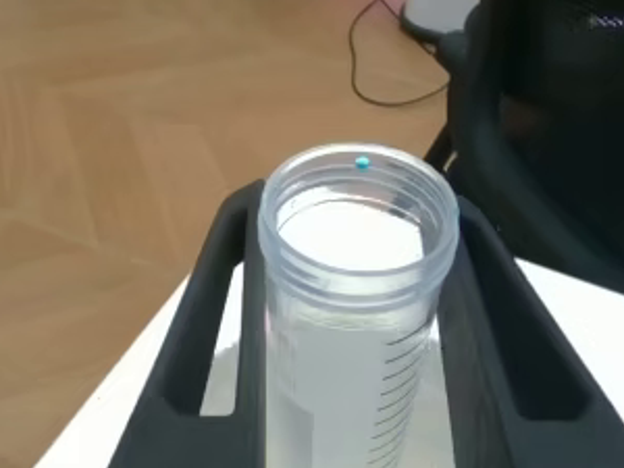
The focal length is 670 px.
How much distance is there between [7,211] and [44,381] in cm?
41.3

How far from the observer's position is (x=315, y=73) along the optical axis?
5.432ft

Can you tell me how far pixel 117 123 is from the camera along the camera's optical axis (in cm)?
148.9

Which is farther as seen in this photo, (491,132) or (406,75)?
(406,75)

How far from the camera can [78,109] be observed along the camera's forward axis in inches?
59.80

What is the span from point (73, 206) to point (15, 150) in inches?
9.16

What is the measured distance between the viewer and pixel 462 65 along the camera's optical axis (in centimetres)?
64.7

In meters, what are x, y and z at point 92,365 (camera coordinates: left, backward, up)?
(0.350, -1.057, -0.209)

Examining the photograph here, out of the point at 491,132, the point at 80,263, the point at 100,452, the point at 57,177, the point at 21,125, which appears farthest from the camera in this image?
the point at 21,125

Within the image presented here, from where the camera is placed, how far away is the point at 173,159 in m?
1.413

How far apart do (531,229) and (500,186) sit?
52 millimetres

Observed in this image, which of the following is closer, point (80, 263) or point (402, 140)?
point (80, 263)

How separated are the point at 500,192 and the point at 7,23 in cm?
160.0

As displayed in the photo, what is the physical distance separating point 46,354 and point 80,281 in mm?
155

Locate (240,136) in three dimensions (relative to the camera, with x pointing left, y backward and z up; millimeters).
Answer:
(159, -1474, 214)

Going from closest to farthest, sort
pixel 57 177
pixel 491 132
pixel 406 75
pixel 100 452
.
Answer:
pixel 100 452 → pixel 491 132 → pixel 57 177 → pixel 406 75

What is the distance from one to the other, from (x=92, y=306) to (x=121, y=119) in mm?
526

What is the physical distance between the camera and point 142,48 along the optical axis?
5.571 feet

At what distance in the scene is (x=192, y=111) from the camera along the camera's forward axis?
1.532m

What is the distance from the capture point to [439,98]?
1.608 meters

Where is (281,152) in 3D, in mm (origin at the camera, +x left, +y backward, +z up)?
(66, -1448, 174)

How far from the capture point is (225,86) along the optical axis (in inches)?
63.16
